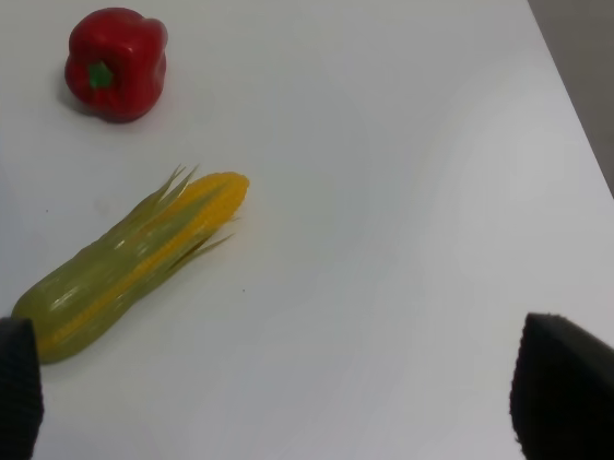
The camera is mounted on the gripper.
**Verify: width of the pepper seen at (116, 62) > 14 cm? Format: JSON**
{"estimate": false}

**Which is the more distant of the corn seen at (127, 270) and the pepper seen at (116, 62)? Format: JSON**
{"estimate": "pepper"}

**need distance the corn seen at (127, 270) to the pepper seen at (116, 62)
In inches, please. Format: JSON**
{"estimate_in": 6.8}

